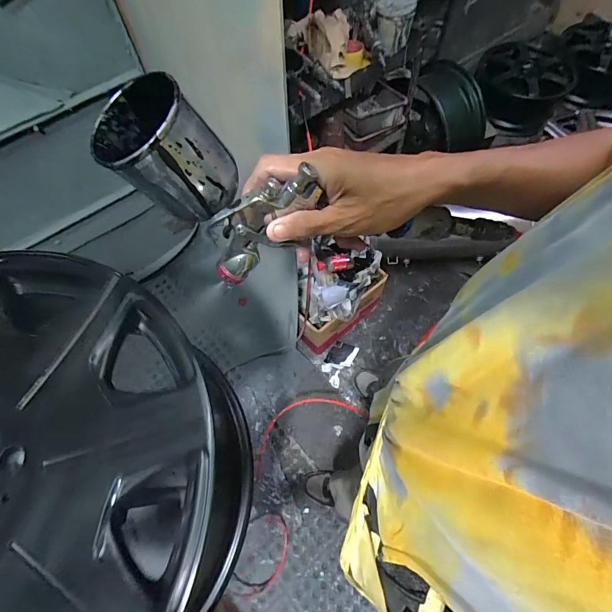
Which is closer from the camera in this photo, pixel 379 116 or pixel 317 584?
pixel 317 584

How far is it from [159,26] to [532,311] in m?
0.883

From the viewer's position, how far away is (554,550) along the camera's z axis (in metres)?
0.162

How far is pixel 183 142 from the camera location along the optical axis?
24.6cm

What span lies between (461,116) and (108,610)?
6.549 ft

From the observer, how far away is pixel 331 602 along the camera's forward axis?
3.635 feet

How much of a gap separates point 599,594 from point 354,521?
0.327 metres

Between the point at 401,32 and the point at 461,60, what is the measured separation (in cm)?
155.9

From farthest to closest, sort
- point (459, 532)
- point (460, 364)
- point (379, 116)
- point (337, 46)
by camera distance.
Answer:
1. point (379, 116)
2. point (337, 46)
3. point (460, 364)
4. point (459, 532)

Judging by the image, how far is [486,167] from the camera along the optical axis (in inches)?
11.47

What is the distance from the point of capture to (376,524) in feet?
1.343

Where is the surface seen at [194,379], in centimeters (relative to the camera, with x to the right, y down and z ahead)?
(-11.9, 7.9, 38.2)

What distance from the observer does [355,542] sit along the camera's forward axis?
1.375ft

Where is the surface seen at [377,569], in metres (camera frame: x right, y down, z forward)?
(0.080, 0.293, 0.398)

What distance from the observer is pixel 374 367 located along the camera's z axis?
4.698ft

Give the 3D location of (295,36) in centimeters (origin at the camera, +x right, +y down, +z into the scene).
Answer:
(-3.3, -80.4, 106.8)

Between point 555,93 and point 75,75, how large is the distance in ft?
7.880

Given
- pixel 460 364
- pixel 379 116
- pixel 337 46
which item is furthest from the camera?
pixel 379 116

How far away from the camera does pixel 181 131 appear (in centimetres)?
24.1

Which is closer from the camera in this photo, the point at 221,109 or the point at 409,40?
the point at 221,109

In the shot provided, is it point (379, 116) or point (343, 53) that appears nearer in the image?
point (343, 53)

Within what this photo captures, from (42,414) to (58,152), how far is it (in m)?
0.888

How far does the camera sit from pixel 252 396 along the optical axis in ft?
4.527
